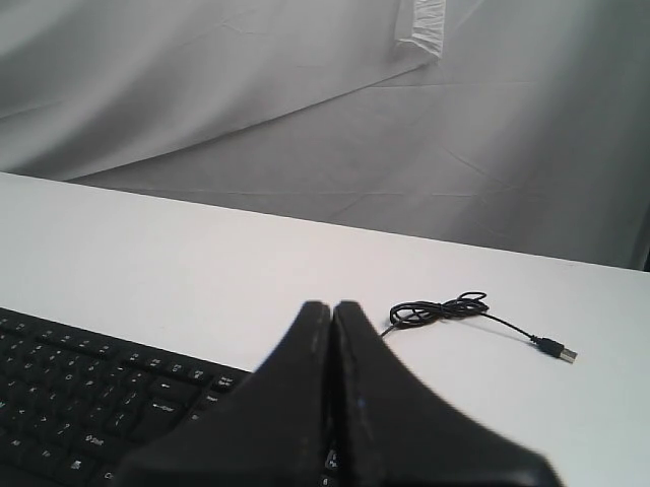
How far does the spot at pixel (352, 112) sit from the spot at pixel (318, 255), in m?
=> 0.544
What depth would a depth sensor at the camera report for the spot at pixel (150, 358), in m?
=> 0.404
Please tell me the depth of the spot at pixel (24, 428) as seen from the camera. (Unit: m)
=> 0.337
